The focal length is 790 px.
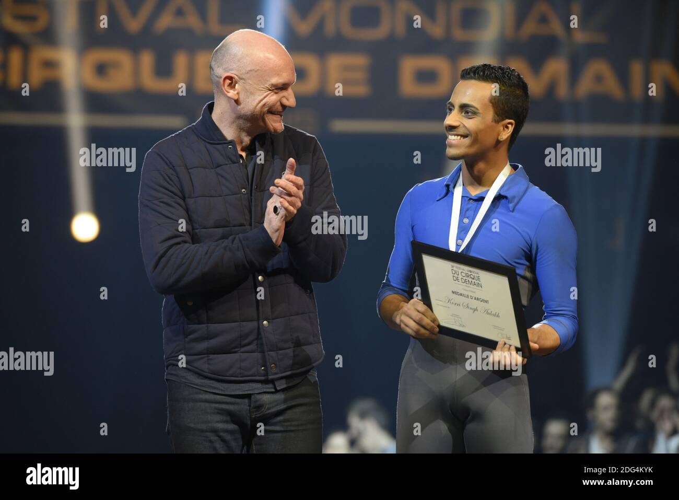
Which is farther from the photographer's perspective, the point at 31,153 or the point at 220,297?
the point at 31,153

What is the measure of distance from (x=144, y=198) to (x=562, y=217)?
142cm

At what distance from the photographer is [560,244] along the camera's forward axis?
8.85ft

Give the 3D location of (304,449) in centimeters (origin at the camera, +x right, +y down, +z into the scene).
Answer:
(-11, 65, 256)

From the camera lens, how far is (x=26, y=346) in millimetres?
3830

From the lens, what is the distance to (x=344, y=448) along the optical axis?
153 inches

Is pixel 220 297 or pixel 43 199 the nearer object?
pixel 220 297

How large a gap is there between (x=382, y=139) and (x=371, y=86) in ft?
0.90

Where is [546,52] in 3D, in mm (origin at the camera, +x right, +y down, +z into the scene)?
(1056, -1009, 4027)

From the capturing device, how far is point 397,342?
13.2 ft

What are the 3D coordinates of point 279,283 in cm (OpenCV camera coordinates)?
(-20, 11, 258)

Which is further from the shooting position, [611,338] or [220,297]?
[611,338]

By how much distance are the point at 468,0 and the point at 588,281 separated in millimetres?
1578

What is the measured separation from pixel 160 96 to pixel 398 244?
66.5 inches

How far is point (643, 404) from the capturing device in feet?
13.2

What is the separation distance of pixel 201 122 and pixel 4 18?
1.87 m

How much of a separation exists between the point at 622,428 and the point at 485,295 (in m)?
1.89

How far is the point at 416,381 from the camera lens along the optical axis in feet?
9.00

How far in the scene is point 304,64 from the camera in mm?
3977

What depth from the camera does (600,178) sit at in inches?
161

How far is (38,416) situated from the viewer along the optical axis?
3.86m
